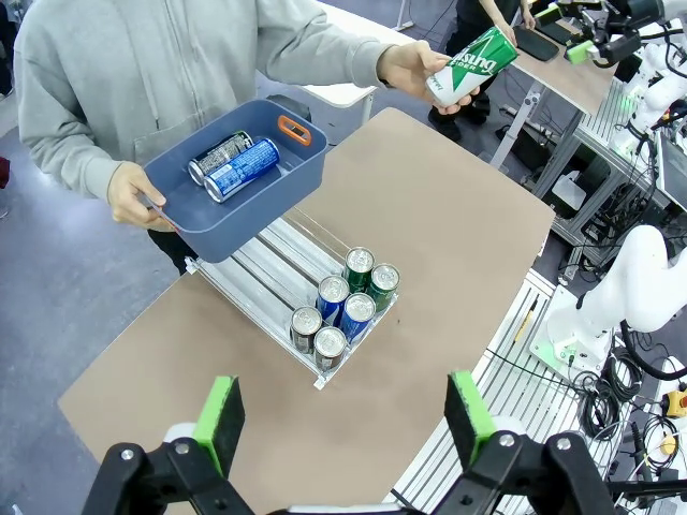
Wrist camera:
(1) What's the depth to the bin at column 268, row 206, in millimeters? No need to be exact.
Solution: 599
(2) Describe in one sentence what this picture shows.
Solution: A person in a grey hoodie holds a blue bin and a drink can over a brown table with more cans on it, while a robot gripper reaches in from the bottom edge.
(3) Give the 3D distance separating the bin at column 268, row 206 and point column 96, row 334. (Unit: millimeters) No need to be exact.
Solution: 1441
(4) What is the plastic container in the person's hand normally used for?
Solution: Holding or carrying items
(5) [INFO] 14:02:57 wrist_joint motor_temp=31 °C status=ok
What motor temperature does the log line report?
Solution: The log line reports a motor temperature of 31 °C.
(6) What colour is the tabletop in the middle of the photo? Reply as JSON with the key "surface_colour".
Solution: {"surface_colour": "brown"}
